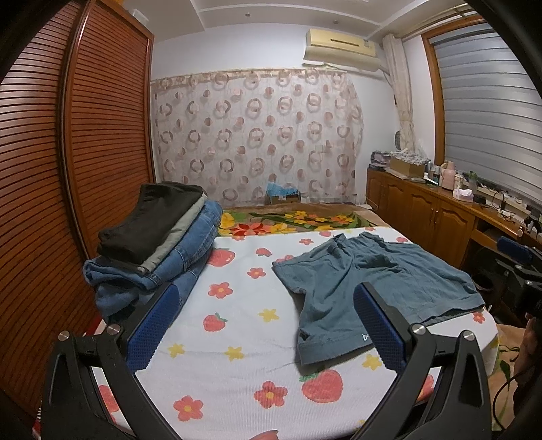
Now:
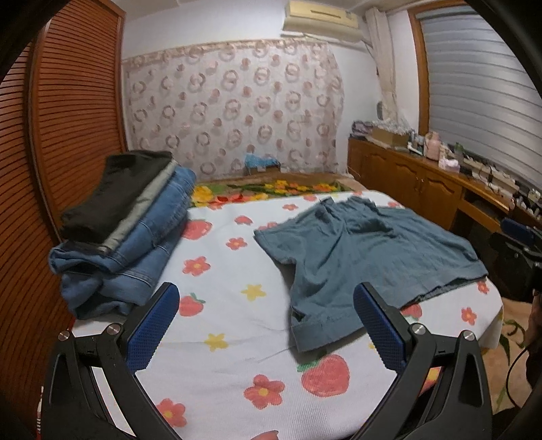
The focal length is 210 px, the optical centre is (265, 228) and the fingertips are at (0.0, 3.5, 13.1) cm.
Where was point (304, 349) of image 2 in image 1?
[306, 363]
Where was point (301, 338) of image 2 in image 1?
[305, 354]
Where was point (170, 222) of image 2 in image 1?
[199, 250]
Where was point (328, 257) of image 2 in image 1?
[335, 289]
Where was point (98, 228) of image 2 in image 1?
[137, 251]
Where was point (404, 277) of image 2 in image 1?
[401, 308]
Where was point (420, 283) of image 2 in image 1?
[415, 313]
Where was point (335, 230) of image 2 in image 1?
[344, 265]
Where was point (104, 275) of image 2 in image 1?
[140, 291]
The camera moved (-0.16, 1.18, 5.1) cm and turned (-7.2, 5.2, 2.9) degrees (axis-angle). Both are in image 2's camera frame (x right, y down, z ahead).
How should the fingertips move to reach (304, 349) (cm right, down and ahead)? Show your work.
Match in image 1: (306, 363)
Lens distortion: too large to triangulate
Estimated depth ~ 17.4 cm
Right of the camera ~ 3.7 cm
Down from the camera ~ 11.6 cm
Offset = (right, down, depth) - fingertips = (3.7, 11.6, 17.4) - (0.0, 3.5, 13.1) = (3.7, 8.1, 4.3) cm
Between the fingers? no
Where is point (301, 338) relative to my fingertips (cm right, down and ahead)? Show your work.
Match in image 1: (305, 354)
Lens distortion: too large to triangulate
Estimated depth ~ 18.2 cm
Right of the camera ~ 3.5 cm
Down from the camera ~ 10.7 cm
Offset = (right, down, depth) - fingertips = (3.5, 10.7, 18.2) - (0.0, 3.5, 13.1) = (3.5, 7.2, 5.1) cm
Between the fingers? no
